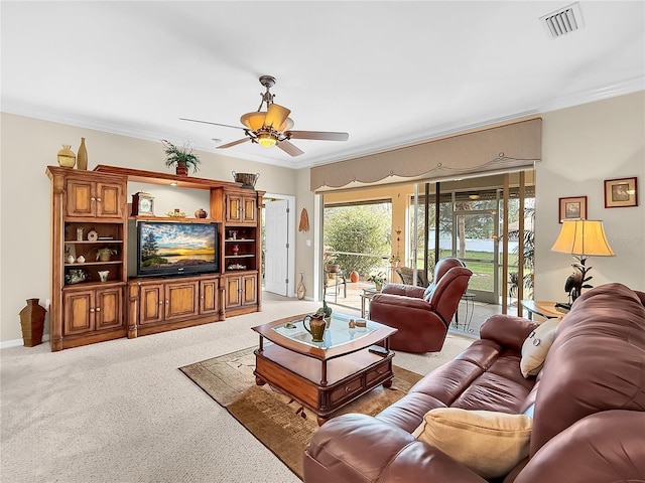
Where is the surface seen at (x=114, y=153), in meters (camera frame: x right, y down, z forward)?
(-2.85, -1.21, 4.34)

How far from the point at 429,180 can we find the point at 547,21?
98.7 inches

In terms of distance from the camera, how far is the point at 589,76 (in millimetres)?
2920

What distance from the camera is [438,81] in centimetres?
301

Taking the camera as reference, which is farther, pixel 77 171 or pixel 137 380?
pixel 77 171

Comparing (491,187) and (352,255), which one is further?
(352,255)

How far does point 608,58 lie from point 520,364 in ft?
8.56

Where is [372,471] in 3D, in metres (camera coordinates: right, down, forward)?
(0.15, 0.70, 0.97)

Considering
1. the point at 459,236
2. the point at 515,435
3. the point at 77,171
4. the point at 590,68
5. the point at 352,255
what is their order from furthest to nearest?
1. the point at 352,255
2. the point at 459,236
3. the point at 77,171
4. the point at 590,68
5. the point at 515,435

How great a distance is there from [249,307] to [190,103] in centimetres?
318

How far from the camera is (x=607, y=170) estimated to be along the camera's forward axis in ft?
10.3

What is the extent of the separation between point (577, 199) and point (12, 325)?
6448 millimetres

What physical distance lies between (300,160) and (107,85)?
11.6ft

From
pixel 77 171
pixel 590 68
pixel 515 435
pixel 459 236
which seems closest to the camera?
pixel 515 435

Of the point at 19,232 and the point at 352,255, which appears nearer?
the point at 19,232

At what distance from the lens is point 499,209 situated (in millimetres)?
4148

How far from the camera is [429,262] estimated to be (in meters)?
4.80

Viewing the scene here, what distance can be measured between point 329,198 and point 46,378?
190 inches

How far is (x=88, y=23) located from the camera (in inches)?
87.4

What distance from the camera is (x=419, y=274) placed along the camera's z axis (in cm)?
495

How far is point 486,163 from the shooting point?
3.87 metres

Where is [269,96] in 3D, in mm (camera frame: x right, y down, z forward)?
(-512, -1410, 3066)

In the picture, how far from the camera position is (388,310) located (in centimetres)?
358
